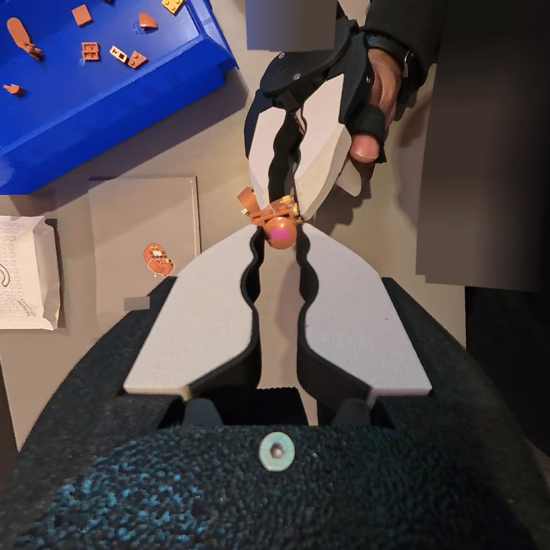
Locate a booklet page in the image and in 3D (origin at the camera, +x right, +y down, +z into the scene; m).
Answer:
[143, 217], at (-0.151, -0.068, 0.333)

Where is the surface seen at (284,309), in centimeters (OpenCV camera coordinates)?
(1.1, 3.9, 34.5)

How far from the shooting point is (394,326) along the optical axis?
0.255 ft

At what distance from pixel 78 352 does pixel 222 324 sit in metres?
0.381

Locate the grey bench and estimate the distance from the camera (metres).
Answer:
[220, 145], 0.315 metres

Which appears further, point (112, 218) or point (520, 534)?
point (112, 218)

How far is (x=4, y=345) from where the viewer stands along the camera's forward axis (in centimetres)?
37.9

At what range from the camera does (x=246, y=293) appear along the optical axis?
9.2cm

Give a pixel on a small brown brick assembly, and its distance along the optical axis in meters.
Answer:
[274, 219], 0.136 meters

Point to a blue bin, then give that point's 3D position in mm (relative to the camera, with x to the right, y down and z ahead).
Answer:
[91,100], at (-141, -135, 218)

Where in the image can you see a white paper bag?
(14, 271)

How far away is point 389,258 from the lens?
0.325m

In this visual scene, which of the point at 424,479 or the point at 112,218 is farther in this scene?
the point at 112,218

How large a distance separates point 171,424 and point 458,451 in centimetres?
5.5

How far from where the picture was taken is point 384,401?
0.063m

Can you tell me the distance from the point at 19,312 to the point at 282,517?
16.86 inches

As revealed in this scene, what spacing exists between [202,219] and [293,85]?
183 mm

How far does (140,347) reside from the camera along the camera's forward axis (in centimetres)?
7.3

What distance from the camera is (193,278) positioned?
0.310ft

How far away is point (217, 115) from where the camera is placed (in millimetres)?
308

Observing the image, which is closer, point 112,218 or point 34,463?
point 34,463

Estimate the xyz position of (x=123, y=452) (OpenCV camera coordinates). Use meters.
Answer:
(-0.025, 0.029, 0.052)
